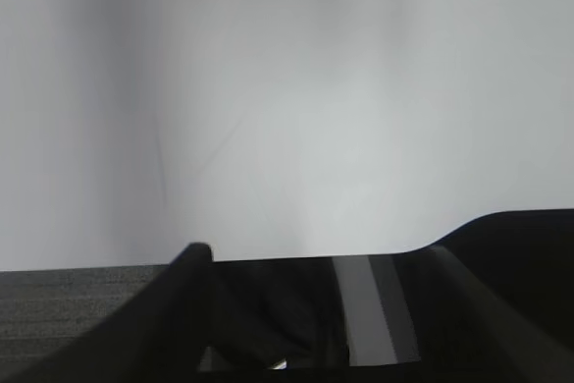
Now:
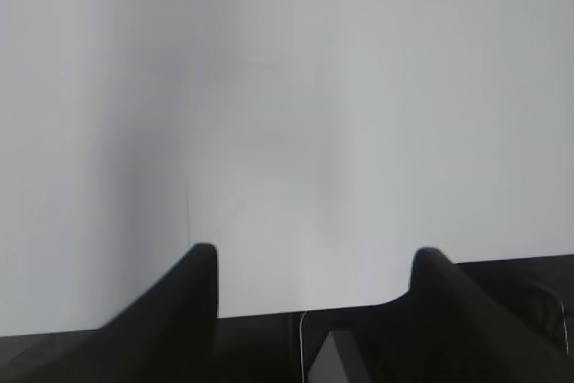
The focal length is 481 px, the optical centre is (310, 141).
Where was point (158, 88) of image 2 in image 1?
out of view
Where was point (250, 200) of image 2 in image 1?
[244, 138]
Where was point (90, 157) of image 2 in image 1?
[24, 75]
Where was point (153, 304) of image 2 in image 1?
on the gripper
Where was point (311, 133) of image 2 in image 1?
[328, 49]
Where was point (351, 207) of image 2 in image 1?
[378, 151]
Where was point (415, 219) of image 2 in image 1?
[461, 168]
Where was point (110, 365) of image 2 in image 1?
on the gripper
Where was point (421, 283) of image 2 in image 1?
on the gripper
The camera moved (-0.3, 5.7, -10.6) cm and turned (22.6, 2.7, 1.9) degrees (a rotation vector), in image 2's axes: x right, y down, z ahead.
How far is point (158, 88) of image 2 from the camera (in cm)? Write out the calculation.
Same point in image 1: out of view, so can't triangulate
Estimated depth ≈ 34.7 cm
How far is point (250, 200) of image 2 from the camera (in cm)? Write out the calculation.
Same point in image 1: (244, 138)
Lens distortion: small
Without the rotation = (244, 138) rotated by (-22.6, -2.7, -1.9) degrees = (217, 341)
Shift in y = 341 - 200 = 141 px
Pixels from centre = 341 - 141 = 200 px
Depth = (focal length · move down - pixels from centre · move ahead) / shift = (481 · 5.7 - 200 · (-10.6)) / 141 = (2741.7 - (-2120)) / 141 = 4861.7 / 141 = 34.5 cm
